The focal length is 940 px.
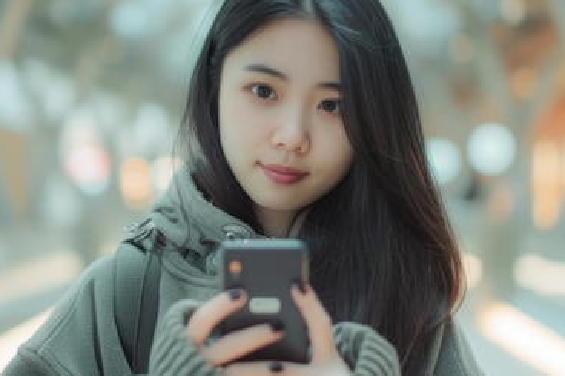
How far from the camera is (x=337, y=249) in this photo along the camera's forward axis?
1.96 meters

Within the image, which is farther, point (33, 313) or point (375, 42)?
point (33, 313)

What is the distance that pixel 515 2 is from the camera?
29875 mm

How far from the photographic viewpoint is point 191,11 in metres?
37.7

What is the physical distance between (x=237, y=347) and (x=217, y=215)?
1.34 feet

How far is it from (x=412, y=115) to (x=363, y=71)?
162mm

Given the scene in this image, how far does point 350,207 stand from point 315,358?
0.50 metres

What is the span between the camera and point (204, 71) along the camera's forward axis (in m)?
2.11

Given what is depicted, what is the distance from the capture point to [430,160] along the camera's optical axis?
2.13 meters

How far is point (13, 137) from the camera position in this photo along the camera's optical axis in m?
34.2

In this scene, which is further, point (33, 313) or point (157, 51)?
point (157, 51)

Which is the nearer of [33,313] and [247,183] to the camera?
[247,183]

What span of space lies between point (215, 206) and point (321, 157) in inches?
9.4

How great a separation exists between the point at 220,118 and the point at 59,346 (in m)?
0.58

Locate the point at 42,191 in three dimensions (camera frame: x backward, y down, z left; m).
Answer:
(-27.88, 0.09, 7.12)

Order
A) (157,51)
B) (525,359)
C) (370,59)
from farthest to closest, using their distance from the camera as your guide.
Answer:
(157,51)
(525,359)
(370,59)

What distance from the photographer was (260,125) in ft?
6.34

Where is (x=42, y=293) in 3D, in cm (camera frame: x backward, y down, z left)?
(-1115, 125, 284)

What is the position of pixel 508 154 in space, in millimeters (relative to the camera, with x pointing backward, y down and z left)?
(-30836, -1104, -7365)

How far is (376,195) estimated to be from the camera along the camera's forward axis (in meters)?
1.97

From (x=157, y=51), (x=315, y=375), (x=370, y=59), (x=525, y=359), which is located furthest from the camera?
(x=157, y=51)

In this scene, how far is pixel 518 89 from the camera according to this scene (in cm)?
4231

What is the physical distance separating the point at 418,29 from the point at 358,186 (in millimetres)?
42381
